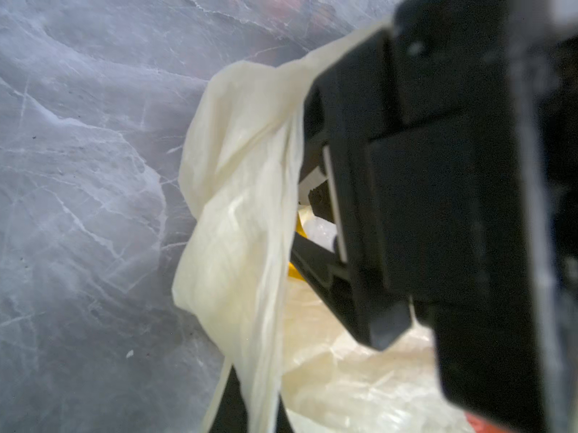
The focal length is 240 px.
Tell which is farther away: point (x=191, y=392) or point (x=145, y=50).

Point (x=145, y=50)

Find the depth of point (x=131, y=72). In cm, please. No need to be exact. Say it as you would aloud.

Sixteen centimetres

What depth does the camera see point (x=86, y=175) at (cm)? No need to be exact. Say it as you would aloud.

Thirteen centimetres

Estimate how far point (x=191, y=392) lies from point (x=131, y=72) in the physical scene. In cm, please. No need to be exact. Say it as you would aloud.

Twenty centimetres

